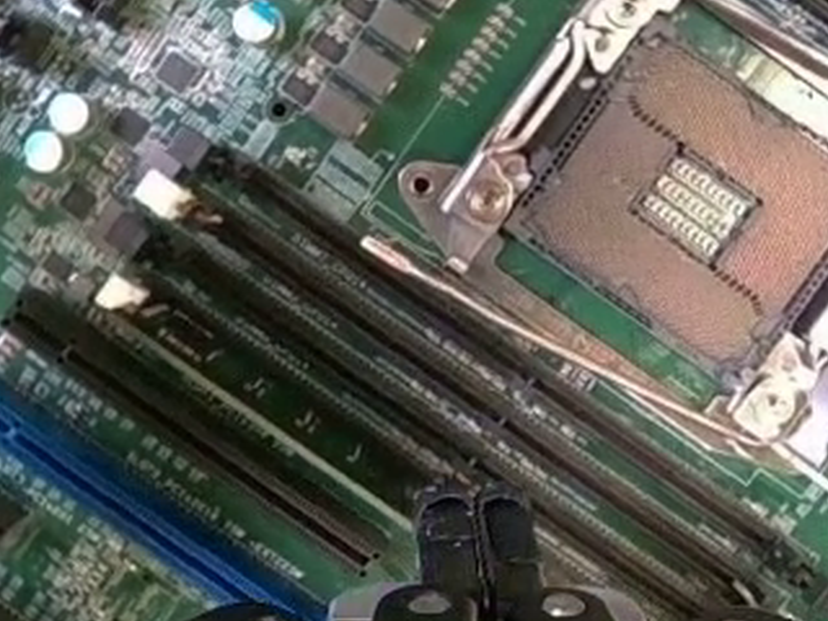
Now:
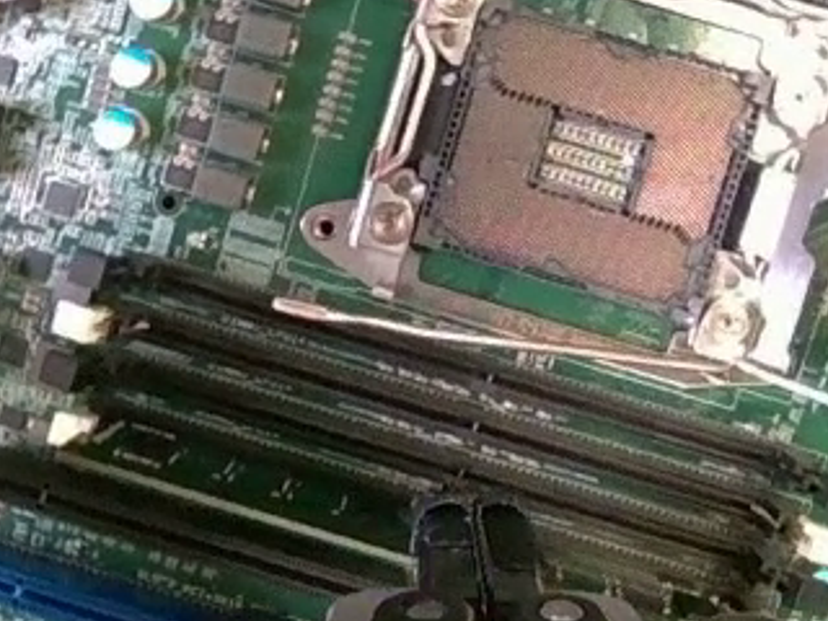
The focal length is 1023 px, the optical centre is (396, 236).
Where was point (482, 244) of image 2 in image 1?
[567, 251]
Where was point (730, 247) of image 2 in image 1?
[799, 332]
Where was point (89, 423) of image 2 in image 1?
[140, 295]
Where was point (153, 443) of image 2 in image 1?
[194, 336]
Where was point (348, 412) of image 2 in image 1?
[382, 367]
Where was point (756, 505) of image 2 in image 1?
[740, 583]
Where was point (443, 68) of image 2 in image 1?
[586, 71]
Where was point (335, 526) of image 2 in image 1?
[345, 470]
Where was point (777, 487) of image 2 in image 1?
[764, 572]
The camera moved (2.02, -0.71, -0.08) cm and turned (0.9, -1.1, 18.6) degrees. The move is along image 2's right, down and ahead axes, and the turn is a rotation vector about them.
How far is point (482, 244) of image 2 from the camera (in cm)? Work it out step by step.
In image 1: (567, 251)
Lens distortion: small
Corrected for the turn = (567, 251) rotated by (-0.9, 1.1, -18.6) degrees = (585, 208)
Disparity in x = 585 - 482 = 103 px
Pixels from centre = 585 - 396 = 189 px
Depth = (focal length × move right - pixels from centre × move ahead) / disparity = (1023 × 2.02 - 189 × (-0.08)) / 103 = (2066.46 - (-15.12)) / 103 = 2081.58 / 103 = 20.2 cm
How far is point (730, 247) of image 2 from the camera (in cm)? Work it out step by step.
In image 1: (799, 332)
Lens distortion: small
Corrected for the turn = (799, 332) rotated by (-0.9, 1.1, -18.6) degrees = (834, 211)
Disparity in x = 834 - 730 = 104 px
Pixels from centre = 834 - 396 = 438 px
Depth = (focal length × move right - pixels from centre × move ahead) / disparity = (1023 × 2.02 - 438 × (-0.08)) / 104 = (2066.46 - (-35.04)) / 104 = 2101.5 / 104 = 20.2 cm
